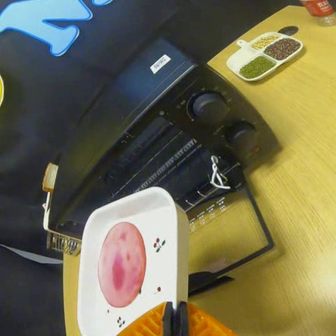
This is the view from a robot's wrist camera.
Point [34, 90] — depth?
Answer: About 23.7 in.
What's the distance from my viewpoint to the white three-part dish near [264, 55]?
Answer: Roughly 18.4 in from the viewpoint.
What's the distance to point [68, 58] from the camera position?
Answer: That's 22.6 in.
Order point [209, 206] and point [206, 326] by distance to the camera: which is closest?
Answer: It looks like point [206, 326] is nearer.
Report the depth value at point [264, 102].
Answer: It's about 16.6 in away.
